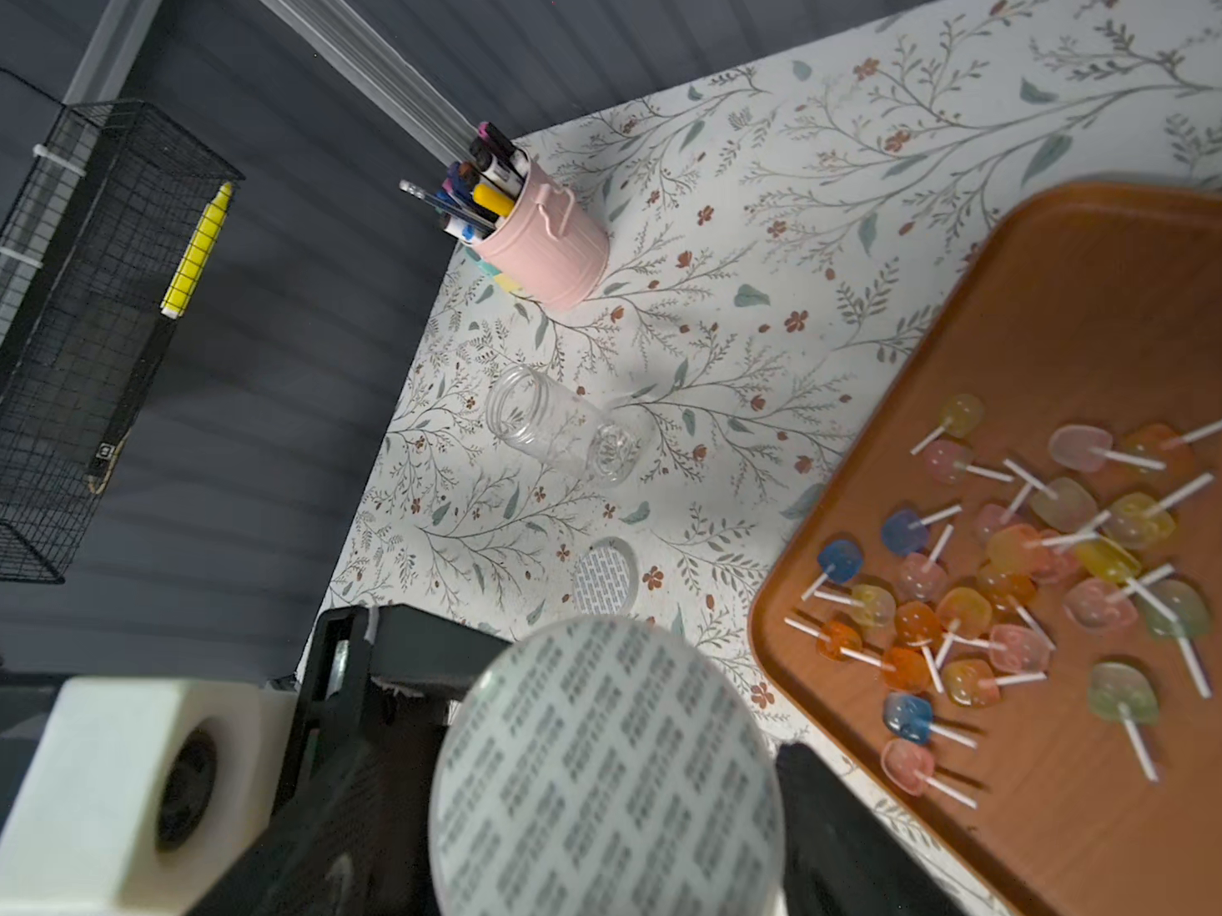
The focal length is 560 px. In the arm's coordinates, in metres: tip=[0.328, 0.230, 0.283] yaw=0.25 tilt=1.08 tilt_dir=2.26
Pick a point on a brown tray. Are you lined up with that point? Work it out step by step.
Brown tray: pixel (1142, 305)
Going straight down, the gripper lands at: (584, 778)
Gap right in the picture ≈ 0.147 m
Gap up in the picture ≈ 0.189 m
Picture right, in the arm's axes = (cos(yaw), sin(yaw)) = (cos(0.25), sin(0.25)) = (0.969, 0.247)
Picture up, in the arm's axes = (-sin(yaw), cos(yaw)) = (-0.247, 0.969)
Move = gap right × picture right + gap up × picture up = 0.147 × (0.969, 0.247) + 0.189 × (-0.247, 0.969) = (0.096, 0.219) m
New position = tip + move = (0.328, 0.230) + (0.096, 0.219) = (0.424, 0.449) m
Length of the move = √(0.096² + 0.219²) = 0.239 m
Lined up (within 0.02 m)? 0.239 ≥ 0.02, so no
